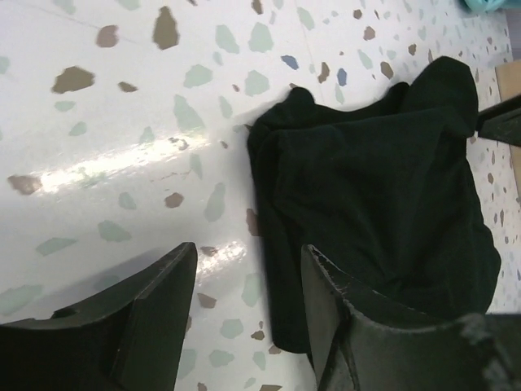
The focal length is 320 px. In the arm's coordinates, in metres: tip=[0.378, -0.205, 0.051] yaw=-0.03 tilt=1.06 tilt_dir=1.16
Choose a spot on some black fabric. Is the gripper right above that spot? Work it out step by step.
Black fabric: pixel (369, 185)
Going straight down, the gripper lands at: (208, 246)
Gap right in the image ≈ 0.106 m
Gap up in the image ≈ 0.041 m
Image right, in the arm's axes = (cos(yaw), sin(yaw)) = (cos(-0.03), sin(-0.03)) = (1.000, -0.030)
Image up, in the arm's axes = (-sin(yaw), cos(yaw)) = (0.030, 1.000)
Move = gap right * image right + gap up * image up = 0.106 * (1.000, -0.030) + 0.041 * (0.030, 1.000) = (0.107, 0.038) m
Goal = tip + move = (0.378, -0.205) + (0.107, 0.038) = (0.485, -0.167) m
Length of the move = sqrt(0.107^2 + 0.038^2) = 0.114 m
Lined up (within 0.02 m)? 0.114 >= 0.02, so no
